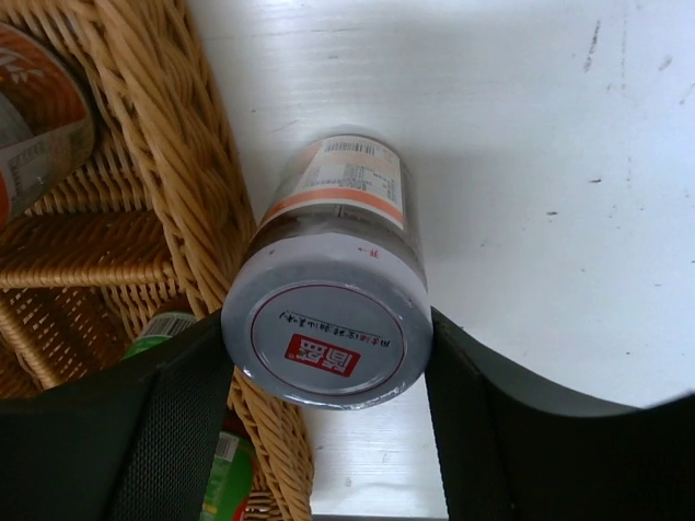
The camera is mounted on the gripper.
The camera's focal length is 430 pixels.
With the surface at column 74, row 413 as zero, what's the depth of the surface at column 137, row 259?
0.102 m
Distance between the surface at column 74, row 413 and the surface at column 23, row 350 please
0.169 m
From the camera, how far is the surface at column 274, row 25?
0.161 m
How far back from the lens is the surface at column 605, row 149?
0.179 m
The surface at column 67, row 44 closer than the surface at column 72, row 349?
Yes
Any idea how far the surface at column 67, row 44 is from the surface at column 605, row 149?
0.217 m
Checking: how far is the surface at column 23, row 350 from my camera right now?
0.190 m
